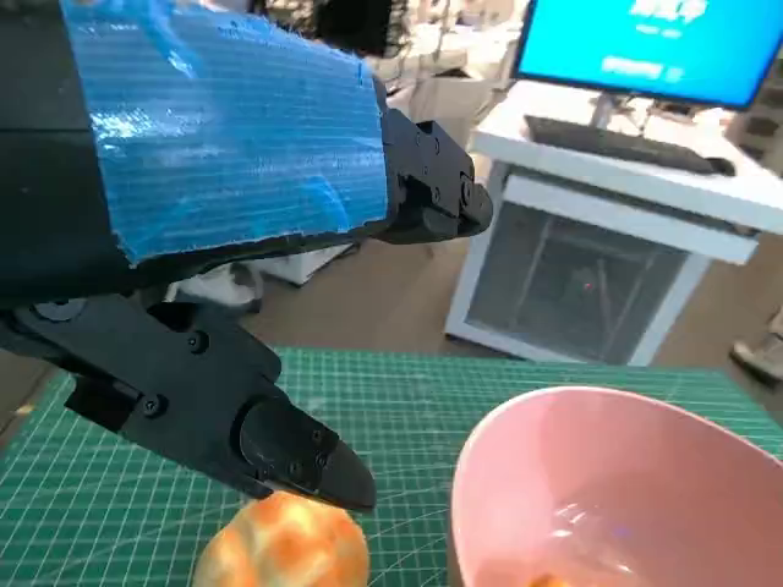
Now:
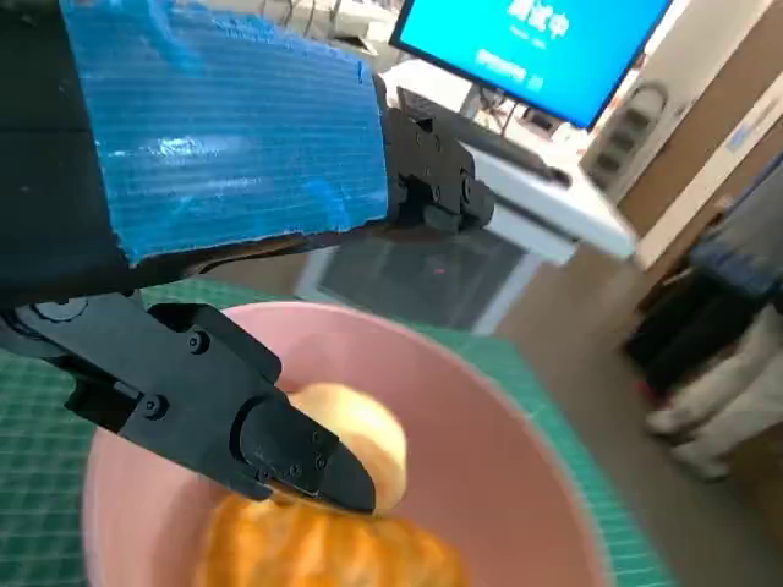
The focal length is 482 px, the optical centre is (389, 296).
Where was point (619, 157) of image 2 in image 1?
[773, 119]
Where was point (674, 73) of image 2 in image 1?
out of view
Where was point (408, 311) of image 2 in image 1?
[561, 333]
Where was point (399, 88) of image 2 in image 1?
[526, 116]
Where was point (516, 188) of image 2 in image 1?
[670, 191]
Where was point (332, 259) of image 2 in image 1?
[476, 287]
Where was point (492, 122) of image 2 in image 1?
[628, 127]
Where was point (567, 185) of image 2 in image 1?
[731, 175]
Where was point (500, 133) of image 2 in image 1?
[638, 135]
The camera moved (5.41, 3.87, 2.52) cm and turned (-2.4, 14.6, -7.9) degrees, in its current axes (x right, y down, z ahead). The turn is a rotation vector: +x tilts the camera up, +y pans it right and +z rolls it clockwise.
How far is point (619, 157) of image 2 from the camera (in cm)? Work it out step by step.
Same point in image 1: (773, 119)
Lens distortion: small
Corrected for the turn = (773, 119) rotated by (2.4, -14.6, 7.9) degrees = (624, 164)
Parallax in y = 164 - 157 = 7 px, too small to triangulate
Depth by eye: about 310.8 cm
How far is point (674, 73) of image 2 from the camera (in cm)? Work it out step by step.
Same point in image 1: out of view, so can't triangulate
Depth by eye: about 283.7 cm
